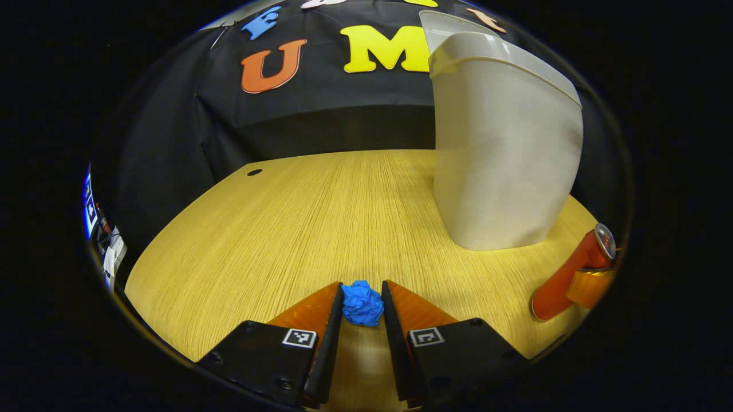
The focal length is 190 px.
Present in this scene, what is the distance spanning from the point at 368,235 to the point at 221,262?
23.7 centimetres

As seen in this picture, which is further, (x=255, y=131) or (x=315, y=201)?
(x=255, y=131)

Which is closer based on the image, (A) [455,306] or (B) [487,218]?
(A) [455,306]

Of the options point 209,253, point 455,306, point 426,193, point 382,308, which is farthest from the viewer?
point 426,193

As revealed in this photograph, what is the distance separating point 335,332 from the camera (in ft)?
0.26

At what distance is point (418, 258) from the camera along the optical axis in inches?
8.29

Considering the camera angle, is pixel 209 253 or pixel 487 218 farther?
pixel 209 253

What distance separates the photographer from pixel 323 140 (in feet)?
1.93

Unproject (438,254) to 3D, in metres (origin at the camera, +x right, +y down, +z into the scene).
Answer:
(0.093, 0.060, 0.211)

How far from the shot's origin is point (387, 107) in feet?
1.70

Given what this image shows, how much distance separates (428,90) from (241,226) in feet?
2.29

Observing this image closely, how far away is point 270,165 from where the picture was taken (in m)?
0.56

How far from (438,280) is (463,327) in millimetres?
125

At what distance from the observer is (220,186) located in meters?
0.47

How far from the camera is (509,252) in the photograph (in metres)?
0.19

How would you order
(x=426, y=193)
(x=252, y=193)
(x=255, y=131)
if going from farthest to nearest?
(x=255, y=131), (x=252, y=193), (x=426, y=193)

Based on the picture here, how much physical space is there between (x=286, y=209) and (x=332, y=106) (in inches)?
17.39

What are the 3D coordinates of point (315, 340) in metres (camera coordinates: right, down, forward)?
(-0.023, 0.066, 0.062)

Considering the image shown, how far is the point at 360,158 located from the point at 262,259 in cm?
43.4

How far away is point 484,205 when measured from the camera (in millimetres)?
168

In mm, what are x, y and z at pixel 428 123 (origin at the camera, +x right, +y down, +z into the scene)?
(220, -355, 542)

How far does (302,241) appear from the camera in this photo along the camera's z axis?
0.829 ft
